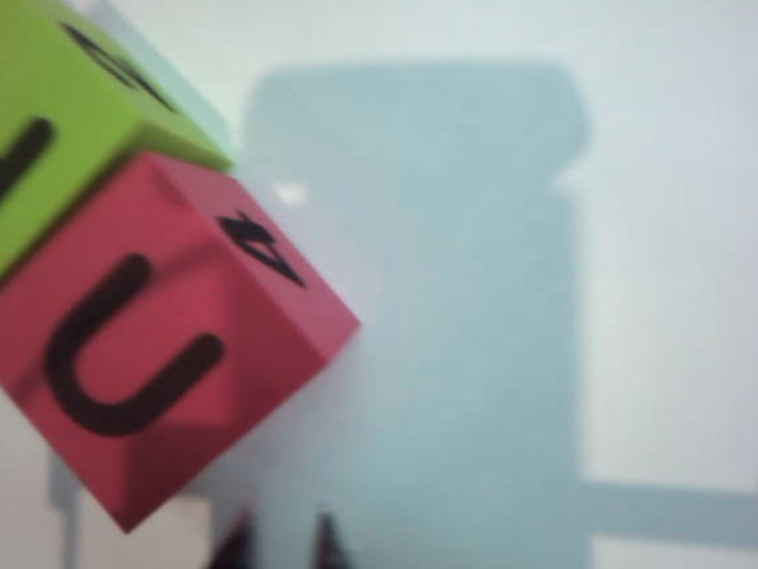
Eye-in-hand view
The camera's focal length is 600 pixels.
True or false: from the camera, it is false that the red block at pixel (167, 318) is left of the lime-green block at pixel (32, 104)?
true
Which edge of the photo, right or left, is the red block at pixel (167, 318) farther from?
right
If a loop walks image rows from top to bottom, which of the lime-green block at pixel (32, 104) or the red block at pixel (167, 318) does it hit first?
the lime-green block
If this photo were rotated 180 degrees, which would then sit nearer the bottom edge, the red block at pixel (167, 318) or the lime-green block at pixel (32, 104)?
the lime-green block
To tow the lime-green block at pixel (32, 104) toward the nearer side edge of the picture, do you pull it right?
no
